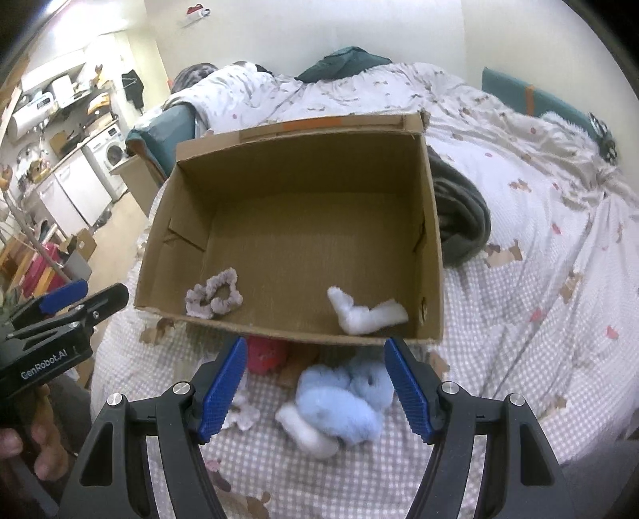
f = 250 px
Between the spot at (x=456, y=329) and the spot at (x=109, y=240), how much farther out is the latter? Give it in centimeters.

That's about 127.4cm.

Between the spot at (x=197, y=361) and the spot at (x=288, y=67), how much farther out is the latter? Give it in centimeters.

That's about 87.0cm.

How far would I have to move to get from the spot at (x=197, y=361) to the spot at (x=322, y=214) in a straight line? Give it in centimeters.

I'd say 22.9cm.

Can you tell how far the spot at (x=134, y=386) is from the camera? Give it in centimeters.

Roughly 21.3cm from the viewpoint.

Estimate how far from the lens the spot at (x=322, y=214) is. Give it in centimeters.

29.5cm or so.

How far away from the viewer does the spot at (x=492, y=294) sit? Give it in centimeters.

23.9cm, roughly.

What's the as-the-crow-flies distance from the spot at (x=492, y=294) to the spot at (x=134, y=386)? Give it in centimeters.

That's roughly 44.4cm.

